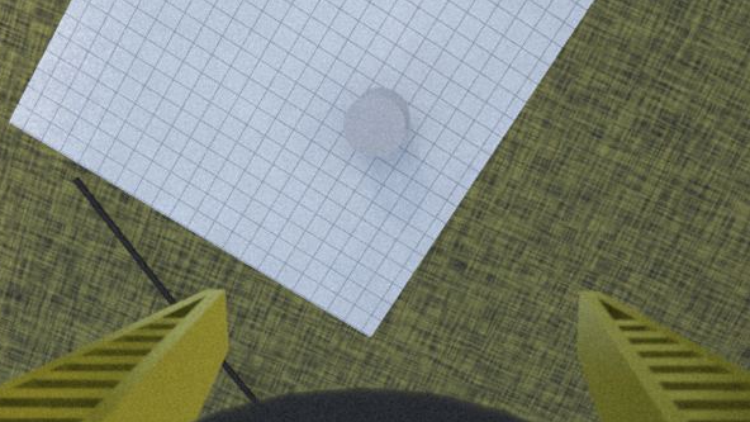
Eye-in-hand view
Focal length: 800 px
required TCP move to reach the cylinder: 19 mm left, 0 mm up, 213 mm forward.
required TCP move to reach point (574, 3): 70 mm right, 50 mm up, 242 mm forward.
required TCP move to reach point (546, 102): 59 mm right, 5 mm up, 242 mm forward.
